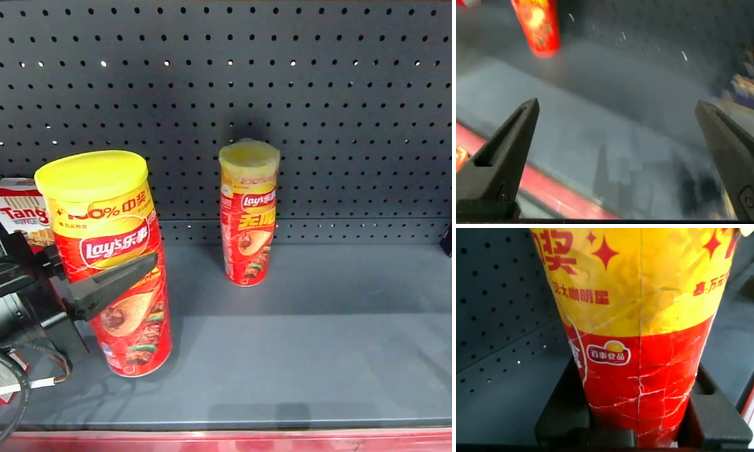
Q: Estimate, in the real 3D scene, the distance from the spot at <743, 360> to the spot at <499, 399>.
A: 41.2 centimeters
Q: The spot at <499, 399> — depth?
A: 29.9 centimeters
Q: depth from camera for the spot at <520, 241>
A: 25.7 centimeters
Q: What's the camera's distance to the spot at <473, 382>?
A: 29.0 centimeters
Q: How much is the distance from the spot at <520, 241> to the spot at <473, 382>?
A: 20.1 centimeters
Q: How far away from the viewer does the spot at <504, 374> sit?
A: 32.0 centimeters
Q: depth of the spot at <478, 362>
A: 28.2 centimeters
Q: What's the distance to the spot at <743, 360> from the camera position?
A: 35.5 centimeters
